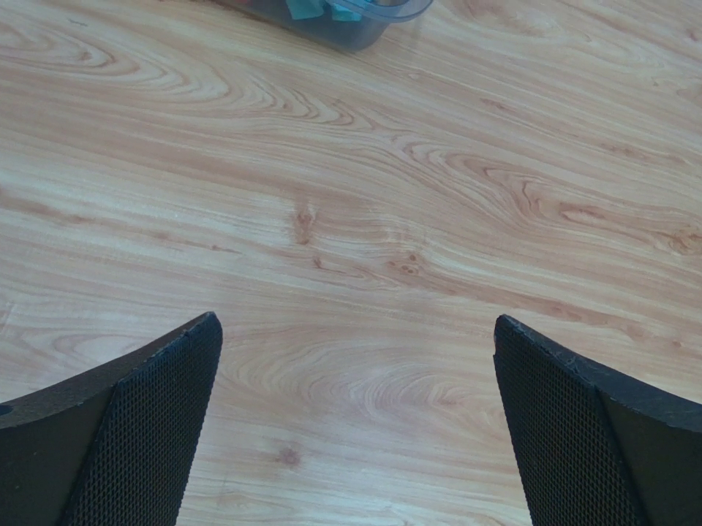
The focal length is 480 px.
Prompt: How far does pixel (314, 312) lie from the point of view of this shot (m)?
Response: 0.357

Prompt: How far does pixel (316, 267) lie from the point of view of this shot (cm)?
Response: 36.4

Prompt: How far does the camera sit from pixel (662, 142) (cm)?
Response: 48.3

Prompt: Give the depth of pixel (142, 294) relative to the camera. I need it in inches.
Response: 12.9

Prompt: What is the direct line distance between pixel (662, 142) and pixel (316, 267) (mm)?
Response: 390

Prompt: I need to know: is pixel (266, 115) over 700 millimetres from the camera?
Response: no

